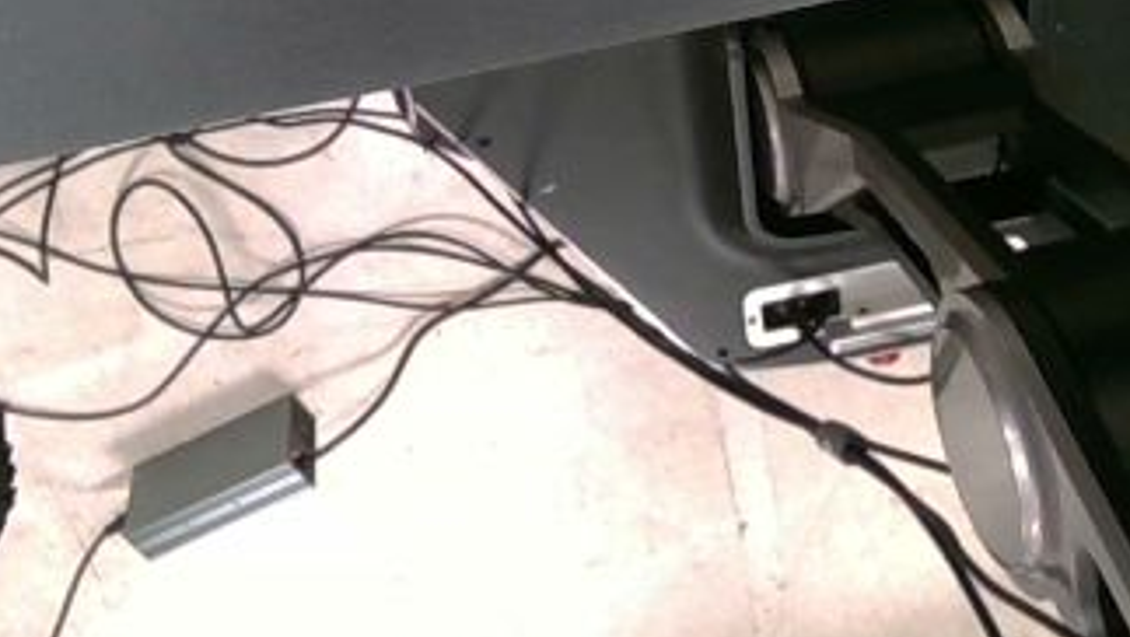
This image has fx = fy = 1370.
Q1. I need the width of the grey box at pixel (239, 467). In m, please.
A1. Approximately 0.094 meters.

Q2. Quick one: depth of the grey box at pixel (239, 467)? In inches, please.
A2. Approximately 56.0 inches.

